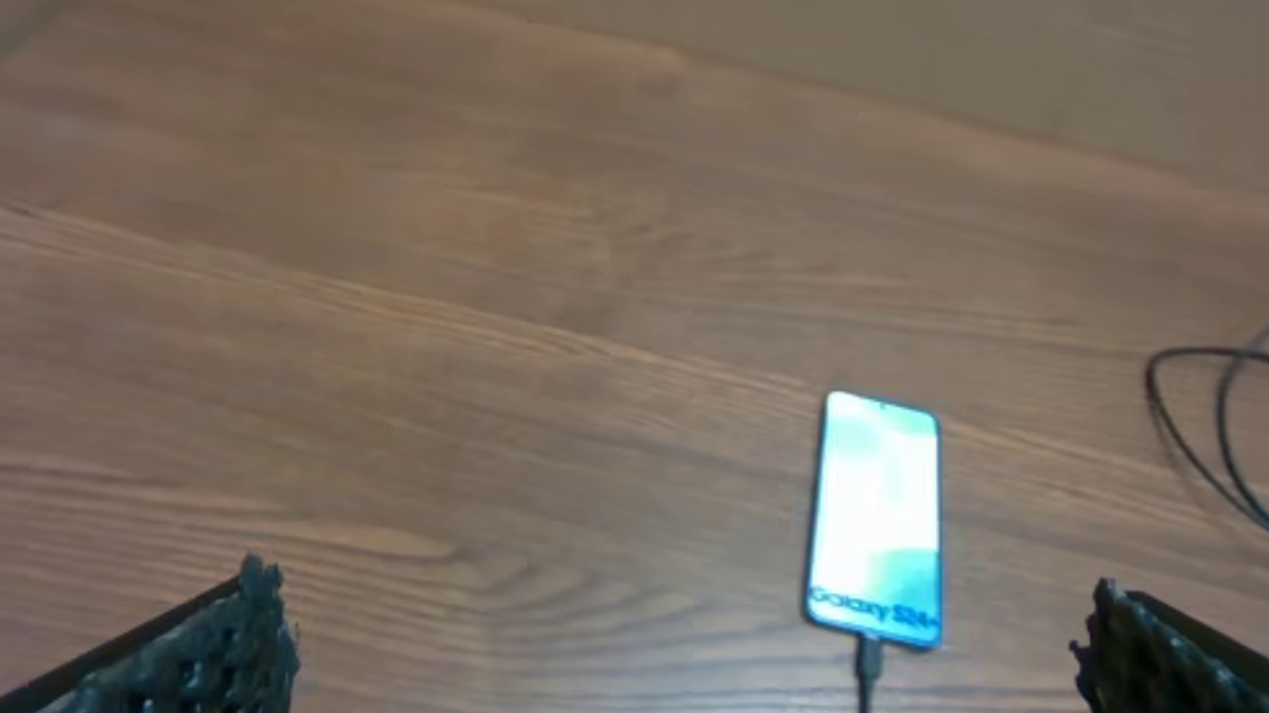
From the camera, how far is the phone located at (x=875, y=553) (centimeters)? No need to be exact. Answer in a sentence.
The phone located at (x=875, y=553) lies at roughly 48 cm from the camera.
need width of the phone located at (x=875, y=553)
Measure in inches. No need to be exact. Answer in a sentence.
To grasp the phone located at (x=875, y=553), the gripper must open about 3 in.
